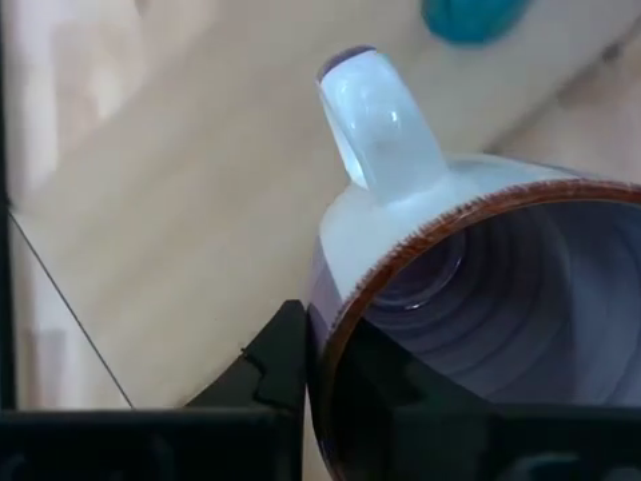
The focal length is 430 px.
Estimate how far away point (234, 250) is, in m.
0.294
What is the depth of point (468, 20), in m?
0.255
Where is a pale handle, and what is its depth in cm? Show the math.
Position in the image: (374, 119)
Endpoints: (337, 144), (416, 105)
Size in the image = sqrt((416 - 337)^2 + (144 - 105)^2) = 88 px
Physical size ≈ 2.0 cm
Depth = focal length * physical size / size in the image = 430 * 2.0 / 88 = 9.8 cm
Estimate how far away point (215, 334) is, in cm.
28.9
